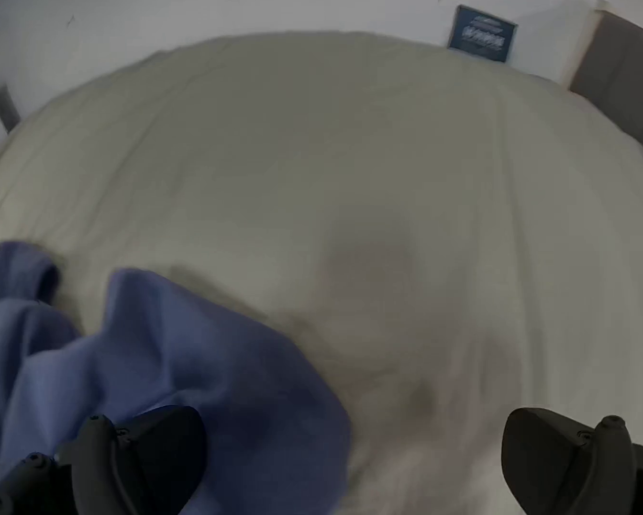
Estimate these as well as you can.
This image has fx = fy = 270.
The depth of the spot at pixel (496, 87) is 290 mm.
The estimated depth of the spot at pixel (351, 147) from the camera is 187 mm.
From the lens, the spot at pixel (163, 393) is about 85 mm away.
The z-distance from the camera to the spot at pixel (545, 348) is 104 mm.
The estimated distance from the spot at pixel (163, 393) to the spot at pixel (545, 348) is 181 mm.
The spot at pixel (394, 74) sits 281 mm from the camera.
